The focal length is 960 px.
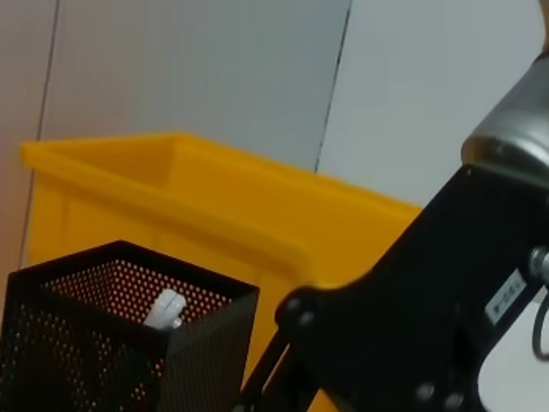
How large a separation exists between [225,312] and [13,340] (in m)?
0.078

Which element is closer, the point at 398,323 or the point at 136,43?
the point at 398,323

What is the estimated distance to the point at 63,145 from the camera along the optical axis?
53.0 centimetres

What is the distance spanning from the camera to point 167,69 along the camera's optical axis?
0.649 meters

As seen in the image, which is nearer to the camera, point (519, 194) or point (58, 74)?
point (519, 194)

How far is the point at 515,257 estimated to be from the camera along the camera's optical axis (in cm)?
28.5

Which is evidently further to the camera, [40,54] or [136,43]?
[136,43]

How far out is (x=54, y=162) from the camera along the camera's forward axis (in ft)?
1.643

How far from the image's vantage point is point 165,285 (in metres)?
0.414

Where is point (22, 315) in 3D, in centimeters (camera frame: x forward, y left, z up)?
(35.9, 9.2, -4.0)

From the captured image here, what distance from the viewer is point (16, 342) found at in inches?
14.28

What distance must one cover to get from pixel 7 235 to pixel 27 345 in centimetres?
20.8

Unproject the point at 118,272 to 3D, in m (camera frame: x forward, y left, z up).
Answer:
(0.420, 0.067, -0.029)

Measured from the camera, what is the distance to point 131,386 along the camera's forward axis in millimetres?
344

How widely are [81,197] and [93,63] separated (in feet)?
0.375

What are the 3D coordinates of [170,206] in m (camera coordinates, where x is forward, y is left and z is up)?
(0.468, 0.050, 0.000)

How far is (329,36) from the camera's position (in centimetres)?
86.0

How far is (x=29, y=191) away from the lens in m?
0.562

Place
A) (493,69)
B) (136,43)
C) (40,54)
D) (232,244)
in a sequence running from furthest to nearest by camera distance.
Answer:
(493,69) > (136,43) > (40,54) > (232,244)

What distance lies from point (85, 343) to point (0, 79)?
0.219 metres

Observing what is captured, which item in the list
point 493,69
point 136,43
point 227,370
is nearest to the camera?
point 227,370

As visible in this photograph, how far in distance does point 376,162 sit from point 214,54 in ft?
0.825

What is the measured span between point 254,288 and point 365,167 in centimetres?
51.7
